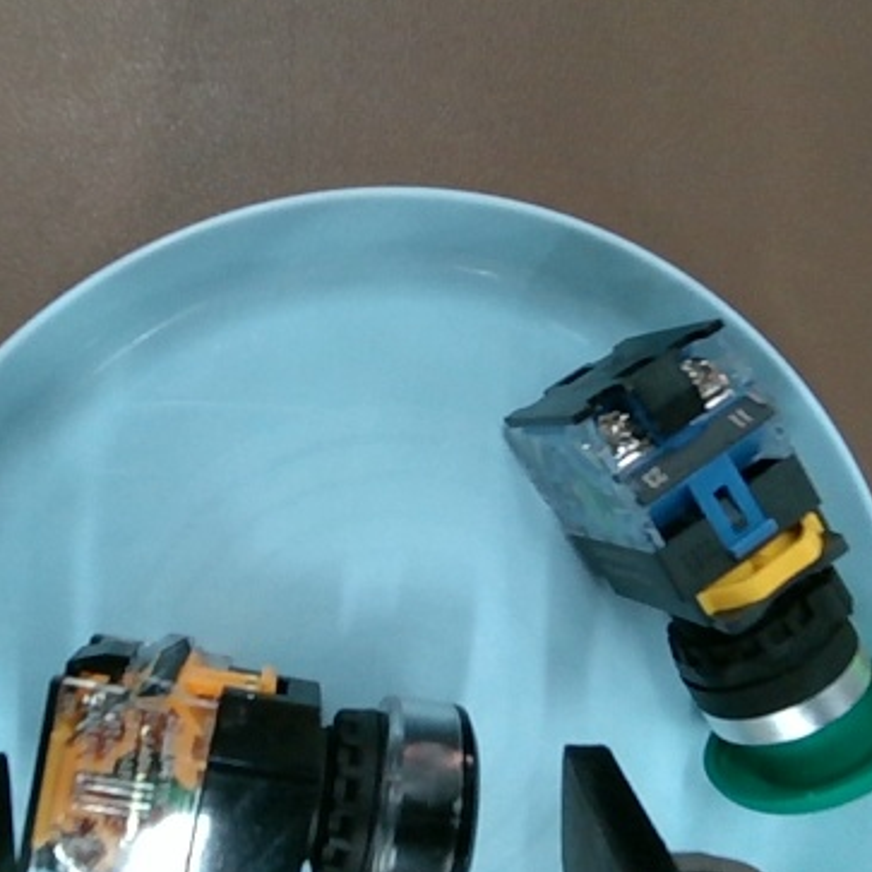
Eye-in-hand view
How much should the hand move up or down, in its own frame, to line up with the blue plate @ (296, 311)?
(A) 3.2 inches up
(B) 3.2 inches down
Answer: A
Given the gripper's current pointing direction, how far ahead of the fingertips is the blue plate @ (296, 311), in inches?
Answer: 0.4 inches.
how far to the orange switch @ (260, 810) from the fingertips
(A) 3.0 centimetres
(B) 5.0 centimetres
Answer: A
